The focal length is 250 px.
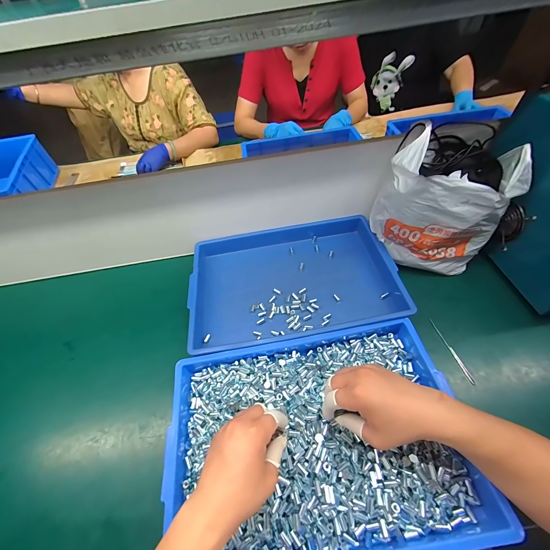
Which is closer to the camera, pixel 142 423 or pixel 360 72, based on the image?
pixel 142 423

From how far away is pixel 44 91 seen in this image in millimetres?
1046

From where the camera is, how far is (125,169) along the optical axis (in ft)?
3.136

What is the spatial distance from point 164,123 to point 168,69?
172 millimetres

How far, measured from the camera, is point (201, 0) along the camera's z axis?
0.836 ft

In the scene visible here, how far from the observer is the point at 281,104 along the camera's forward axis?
3.372ft

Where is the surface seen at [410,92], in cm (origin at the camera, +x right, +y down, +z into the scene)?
(66.7, -89.4, 125.0)

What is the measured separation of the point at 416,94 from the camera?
1238 millimetres

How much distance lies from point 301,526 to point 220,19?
1.959 feet

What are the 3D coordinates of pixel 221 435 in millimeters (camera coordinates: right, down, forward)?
(-63, 189, 294)

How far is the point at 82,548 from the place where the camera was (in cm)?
34.2

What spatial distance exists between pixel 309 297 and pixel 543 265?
441mm

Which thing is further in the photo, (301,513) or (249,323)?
(249,323)

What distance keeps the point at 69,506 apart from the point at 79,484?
0.087ft

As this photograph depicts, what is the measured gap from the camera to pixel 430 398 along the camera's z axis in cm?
29.4

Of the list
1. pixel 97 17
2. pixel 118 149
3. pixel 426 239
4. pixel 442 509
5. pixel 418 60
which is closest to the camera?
pixel 97 17

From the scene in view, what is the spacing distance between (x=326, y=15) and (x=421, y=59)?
1.245 m

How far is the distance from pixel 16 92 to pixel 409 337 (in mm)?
1575

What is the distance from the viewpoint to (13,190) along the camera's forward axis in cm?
74.3

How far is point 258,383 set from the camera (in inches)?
16.35

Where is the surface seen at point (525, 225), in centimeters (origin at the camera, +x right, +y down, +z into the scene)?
(45.5, -8.8, 45.3)

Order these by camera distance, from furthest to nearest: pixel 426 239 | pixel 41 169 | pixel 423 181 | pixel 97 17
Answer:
pixel 41 169
pixel 426 239
pixel 423 181
pixel 97 17

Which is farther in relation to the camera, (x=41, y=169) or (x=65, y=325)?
(x=41, y=169)
